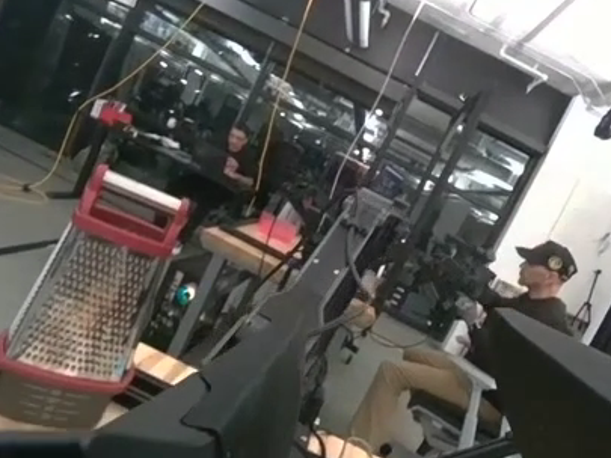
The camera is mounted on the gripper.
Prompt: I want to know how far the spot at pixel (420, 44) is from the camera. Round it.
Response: Around 4.5 m.

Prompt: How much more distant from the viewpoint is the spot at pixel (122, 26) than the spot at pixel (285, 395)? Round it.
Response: Looks like 4.9 m.

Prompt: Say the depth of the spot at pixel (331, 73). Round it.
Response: The spot at pixel (331, 73) sits about 4.6 m away.

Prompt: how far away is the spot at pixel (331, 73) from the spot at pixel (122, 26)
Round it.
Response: Roughly 2.1 m in a straight line.

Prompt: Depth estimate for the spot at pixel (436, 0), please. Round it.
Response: Maybe 4.2 m.

